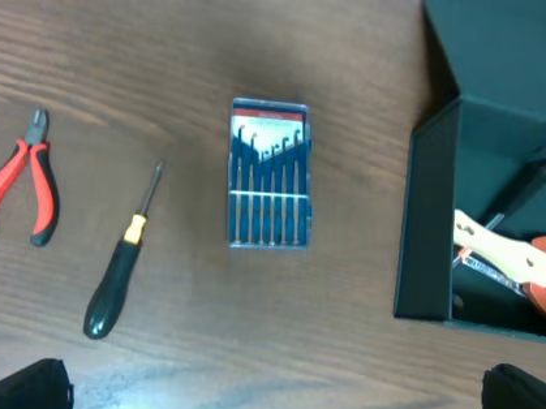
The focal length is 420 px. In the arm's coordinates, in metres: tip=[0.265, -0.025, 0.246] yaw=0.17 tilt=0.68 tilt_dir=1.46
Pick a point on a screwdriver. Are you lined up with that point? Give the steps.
Screwdriver: at (106, 306)
Where the gripper would land, going straight down: (205, 336)
Error right in the picture ≈ -0.076 m
Error up in the picture ≈ 0.022 m
Picture right, in the arm's axes = (cos(yaw), sin(yaw)) = (cos(0.17), sin(0.17)) = (0.986, 0.169)
Picture up, in the arm's axes = (-sin(yaw), cos(yaw)) = (-0.169, 0.986)
Move = error right × picture right + error up × picture up = -0.076 × (0.986, 0.169) + 0.022 × (-0.169, 0.986) = (-0.079, 0.009) m
Goal = tip + move = (0.265, -0.025) + (-0.079, 0.009) = (0.186, -0.016) m
Distance to move = √((-0.079)² + 0.009²) = 0.080 m
Lined up (within 0.02 m)? 0.080 ≥ 0.02, so no
